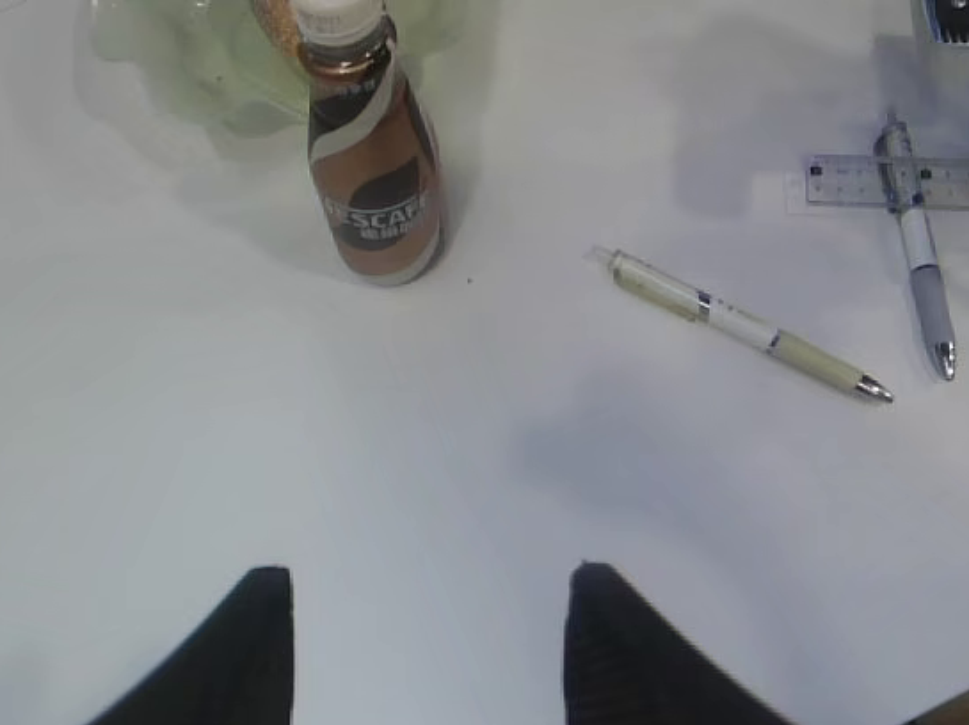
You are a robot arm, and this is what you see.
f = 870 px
Input: Please give the horizontal and the vertical move that line up the jaws with the coffee bottle near [372, 151]. In millimeters, please.
Output: 20 millimetres to the left / 39 millimetres up.
Input: Along the approach direction, how far must the gripper still advance to reach the coffee bottle near [372, 151]? In millimeters, please.
Output: 264 millimetres.
